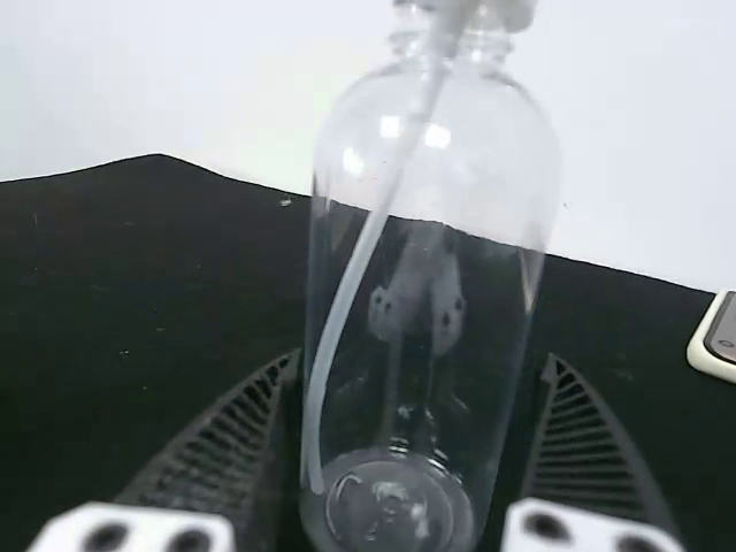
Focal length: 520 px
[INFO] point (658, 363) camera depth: 21.0 centimetres
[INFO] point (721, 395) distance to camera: 19.2 centimetres
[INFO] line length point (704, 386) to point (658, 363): 1.8 centimetres
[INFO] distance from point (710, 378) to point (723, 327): 3.7 centimetres
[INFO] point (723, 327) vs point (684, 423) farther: point (723, 327)
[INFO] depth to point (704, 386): 19.7 centimetres
